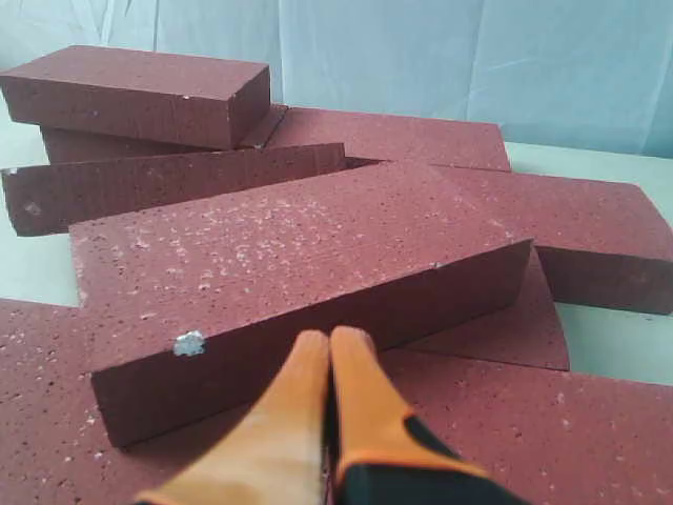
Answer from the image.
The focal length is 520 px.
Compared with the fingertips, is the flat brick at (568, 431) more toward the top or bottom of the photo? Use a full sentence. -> The flat brick at (568, 431) is nearer the bottom of the photo than the fingertips.
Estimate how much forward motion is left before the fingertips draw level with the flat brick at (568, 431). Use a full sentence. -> The fingertips would draw level with the flat brick at (568, 431) after a forward move of 3.9 inches.
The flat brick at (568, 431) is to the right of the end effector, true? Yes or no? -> yes
